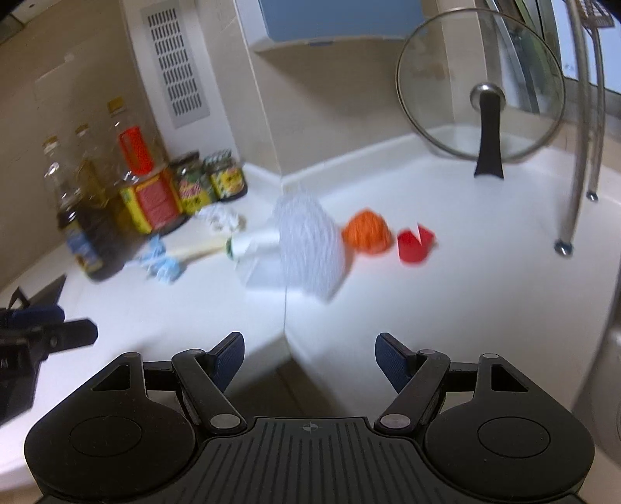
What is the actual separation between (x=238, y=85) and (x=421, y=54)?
1.249 ft

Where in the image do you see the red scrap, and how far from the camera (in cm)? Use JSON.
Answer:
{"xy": [415, 244], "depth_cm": 29.3}

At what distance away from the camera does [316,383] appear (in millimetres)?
223

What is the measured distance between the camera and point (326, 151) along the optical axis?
0.452 meters

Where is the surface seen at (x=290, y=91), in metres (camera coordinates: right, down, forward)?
(-0.027, -0.265, 0.374)

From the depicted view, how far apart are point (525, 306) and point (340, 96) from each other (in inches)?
15.99

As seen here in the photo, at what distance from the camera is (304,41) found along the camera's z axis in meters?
0.284

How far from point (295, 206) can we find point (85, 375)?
12.99 inches

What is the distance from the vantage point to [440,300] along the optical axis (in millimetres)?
252

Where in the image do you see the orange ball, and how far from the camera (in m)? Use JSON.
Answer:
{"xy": [367, 233], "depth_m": 0.305}

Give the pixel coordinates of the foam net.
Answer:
(311, 248)

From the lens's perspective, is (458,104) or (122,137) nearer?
(122,137)

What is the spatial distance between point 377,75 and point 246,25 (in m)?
0.255

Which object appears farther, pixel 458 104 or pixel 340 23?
pixel 458 104

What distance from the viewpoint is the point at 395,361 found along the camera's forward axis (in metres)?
0.107

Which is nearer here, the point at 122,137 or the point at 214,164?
the point at 122,137

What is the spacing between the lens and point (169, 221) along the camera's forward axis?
51.1 centimetres

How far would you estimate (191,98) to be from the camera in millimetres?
488

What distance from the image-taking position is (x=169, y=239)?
501 mm

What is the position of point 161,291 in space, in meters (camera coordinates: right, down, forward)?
(-0.205, 0.031, 0.368)
